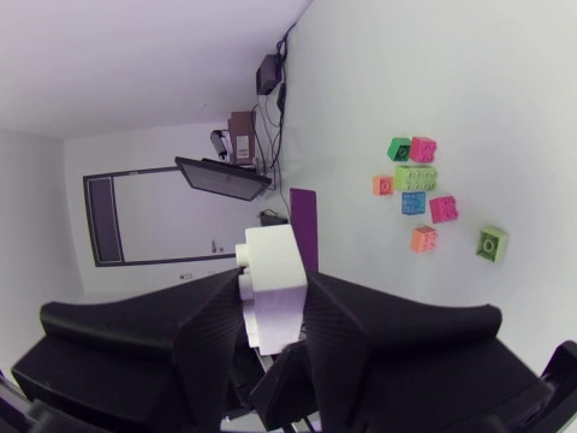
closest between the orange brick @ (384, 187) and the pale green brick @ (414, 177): The pale green brick.
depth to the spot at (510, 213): 8.8 inches.
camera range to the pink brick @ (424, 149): 12.6 inches.
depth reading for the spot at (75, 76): 32.9 inches.
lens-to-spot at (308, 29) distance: 26.0 inches.
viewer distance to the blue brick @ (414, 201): 14.1 inches.
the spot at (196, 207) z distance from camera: 110.2 inches.
